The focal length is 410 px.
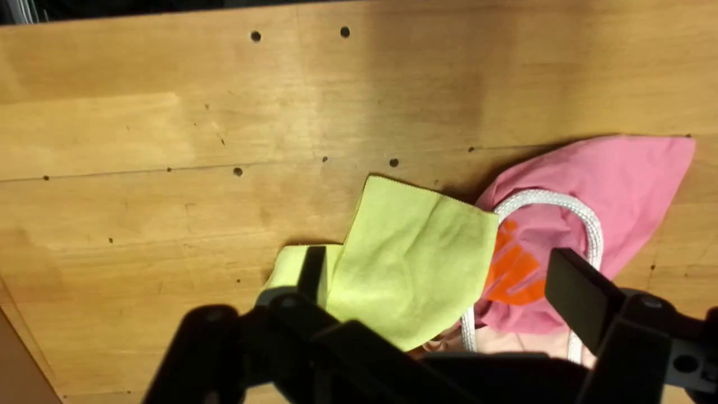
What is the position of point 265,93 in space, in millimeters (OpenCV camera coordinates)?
(-91, -105, 390)

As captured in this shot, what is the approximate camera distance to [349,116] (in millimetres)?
399

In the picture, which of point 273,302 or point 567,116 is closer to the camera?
point 273,302

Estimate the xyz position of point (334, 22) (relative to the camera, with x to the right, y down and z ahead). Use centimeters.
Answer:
(-2.4, -16.1, 36.4)

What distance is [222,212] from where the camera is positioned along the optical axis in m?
0.44

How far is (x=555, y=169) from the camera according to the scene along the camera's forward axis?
0.39 m

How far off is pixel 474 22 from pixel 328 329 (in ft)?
1.13

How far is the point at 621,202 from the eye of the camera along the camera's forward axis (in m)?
0.42

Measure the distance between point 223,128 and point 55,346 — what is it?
37.0 cm

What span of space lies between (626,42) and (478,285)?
0.26m

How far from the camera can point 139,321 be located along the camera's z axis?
1.632ft

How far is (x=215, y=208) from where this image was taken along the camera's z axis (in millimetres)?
438

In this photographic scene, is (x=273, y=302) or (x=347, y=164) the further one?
(x=347, y=164)

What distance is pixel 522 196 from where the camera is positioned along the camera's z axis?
0.39 meters

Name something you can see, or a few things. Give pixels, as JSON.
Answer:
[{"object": "white cord", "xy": [538, 197]}]

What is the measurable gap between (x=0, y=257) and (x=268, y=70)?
0.38m

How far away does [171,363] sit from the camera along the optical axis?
0.297 feet

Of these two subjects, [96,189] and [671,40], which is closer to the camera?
[671,40]
